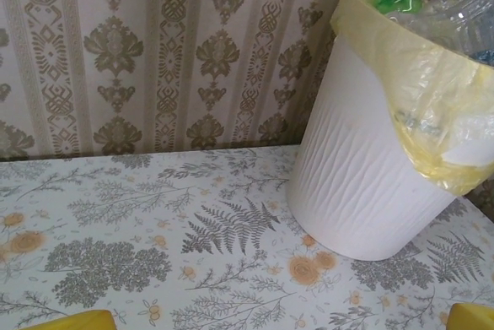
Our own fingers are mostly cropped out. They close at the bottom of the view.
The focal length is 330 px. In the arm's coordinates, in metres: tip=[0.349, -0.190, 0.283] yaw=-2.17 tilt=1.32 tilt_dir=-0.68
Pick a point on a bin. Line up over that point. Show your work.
Bin: pixel (371, 186)
Going straight down, the gripper lands: below the picture
Error right in the picture ≈ 0.153 m
Error up in the picture ≈ 0.260 m
Picture right, in the arm's axes = (cos(yaw), sin(yaw)) = (cos(-2.17), sin(-2.17)) = (-0.564, -0.826)
Picture up, in the arm's axes = (-sin(yaw), cos(yaw)) = (0.826, -0.564)
Move = error right × picture right + error up × picture up = 0.153 × (-0.564, -0.826) + 0.260 × (0.826, -0.564) = (0.128, -0.273) m
Goal = tip + move = (0.349, -0.190) + (0.128, -0.273) = (0.477, -0.463) m
Length of the move = √(0.128² + (-0.273)²) = 0.302 m
Already lined up (within 0.02 m)? 0.302 ≥ 0.02, so no
